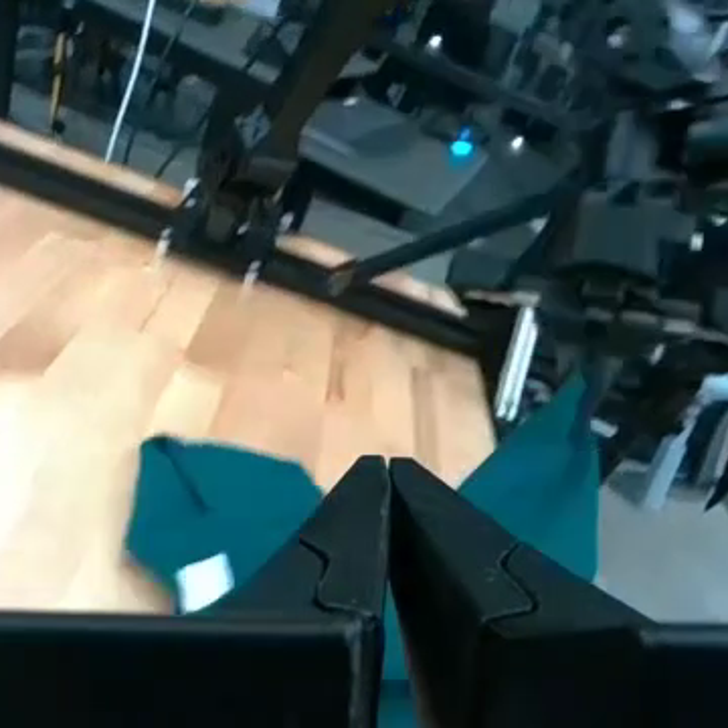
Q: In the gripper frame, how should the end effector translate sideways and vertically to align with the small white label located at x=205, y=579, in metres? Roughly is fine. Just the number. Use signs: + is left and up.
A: [0.09, -0.22]
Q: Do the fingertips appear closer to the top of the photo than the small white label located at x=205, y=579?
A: yes
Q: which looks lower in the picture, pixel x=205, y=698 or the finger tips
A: pixel x=205, y=698
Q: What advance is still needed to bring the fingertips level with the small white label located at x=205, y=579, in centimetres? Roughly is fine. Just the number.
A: 26
